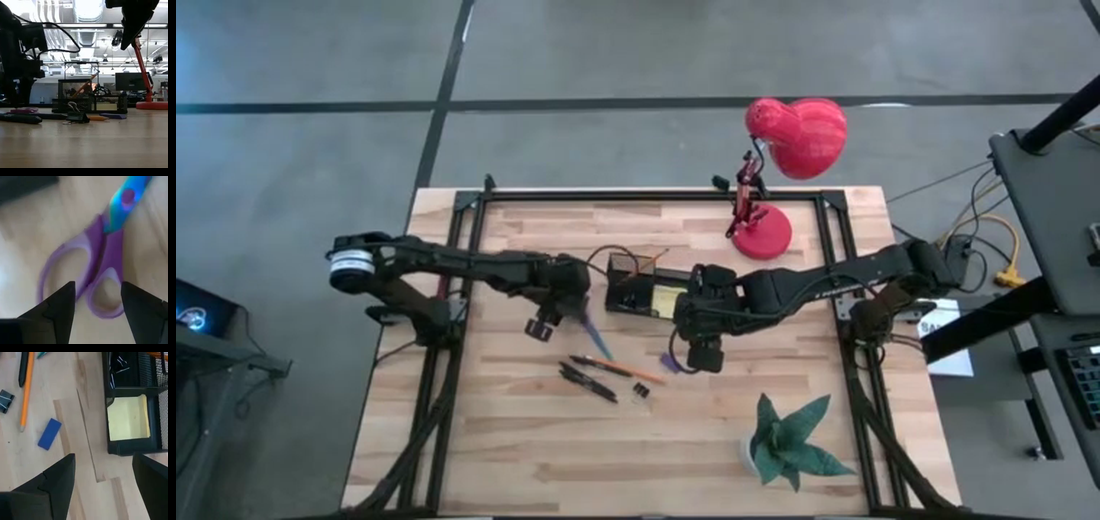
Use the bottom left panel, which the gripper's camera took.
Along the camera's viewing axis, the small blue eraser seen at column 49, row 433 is 250 millimeters out.
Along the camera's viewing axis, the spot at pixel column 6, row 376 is 253 millimeters out.
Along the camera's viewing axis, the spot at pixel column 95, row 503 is 261 millimeters out.
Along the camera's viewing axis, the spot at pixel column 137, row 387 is 231 millimeters out.
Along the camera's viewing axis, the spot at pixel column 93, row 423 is 267 millimeters out.
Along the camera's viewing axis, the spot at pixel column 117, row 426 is 268 millimeters out.
